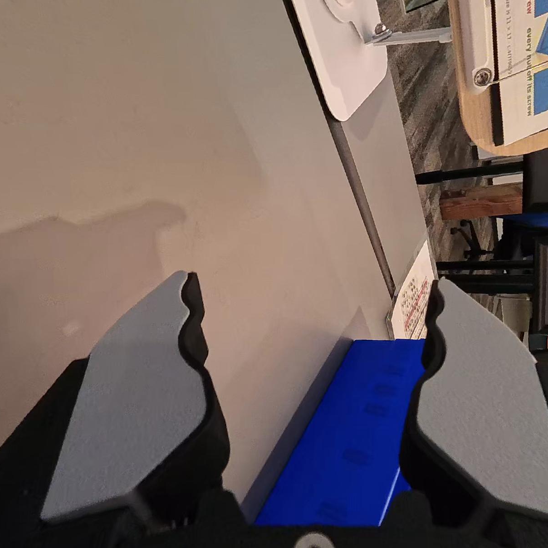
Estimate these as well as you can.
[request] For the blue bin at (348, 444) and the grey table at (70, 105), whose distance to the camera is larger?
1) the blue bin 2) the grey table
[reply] 1)
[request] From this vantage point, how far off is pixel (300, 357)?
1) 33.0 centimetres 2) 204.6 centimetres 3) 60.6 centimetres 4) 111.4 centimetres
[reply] 1)
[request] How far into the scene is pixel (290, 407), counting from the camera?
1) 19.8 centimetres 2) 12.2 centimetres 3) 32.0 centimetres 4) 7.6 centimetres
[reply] 3)
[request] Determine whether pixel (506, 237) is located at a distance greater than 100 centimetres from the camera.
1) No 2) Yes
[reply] 2)
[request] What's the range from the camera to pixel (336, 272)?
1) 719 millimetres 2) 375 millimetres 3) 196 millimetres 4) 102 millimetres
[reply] 2)
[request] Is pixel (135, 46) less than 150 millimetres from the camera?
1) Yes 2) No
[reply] 2)
